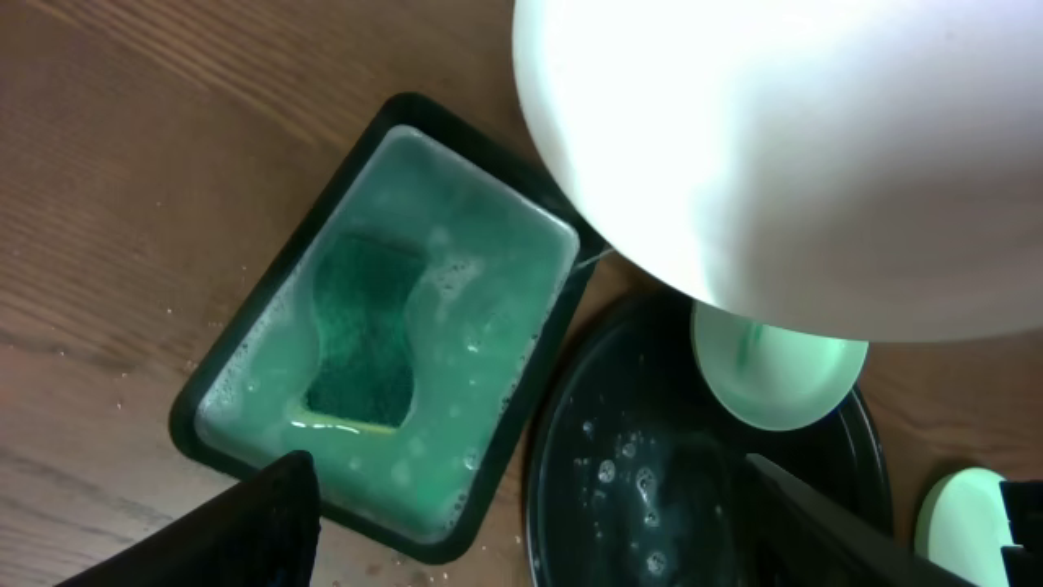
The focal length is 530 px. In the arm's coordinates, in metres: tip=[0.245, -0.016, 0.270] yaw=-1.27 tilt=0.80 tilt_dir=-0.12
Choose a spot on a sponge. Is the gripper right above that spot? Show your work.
Sponge: at (367, 271)
Where the gripper would land: (358, 444)
Gap right in the image ≈ -0.005 m
Gap up in the image ≈ 0.112 m
Image right, in the arm's axes = (cos(yaw), sin(yaw)) = (cos(-1.27), sin(-1.27)) = (0.296, -0.955)
Image up, in the arm's axes = (-sin(yaw), cos(yaw)) = (0.955, 0.296)
Move = gap right × image right + gap up × image up = -0.005 × (0.296, -0.955) + 0.112 × (0.955, 0.296) = (0.105, 0.038) m
Goal = tip + move = (0.245, -0.016) + (0.105, 0.038) = (0.350, 0.022) m
Length of the move = √(0.105² + 0.038²) = 0.112 m
Lined up (within 0.02 m)? 0.112 ≥ 0.02, so no
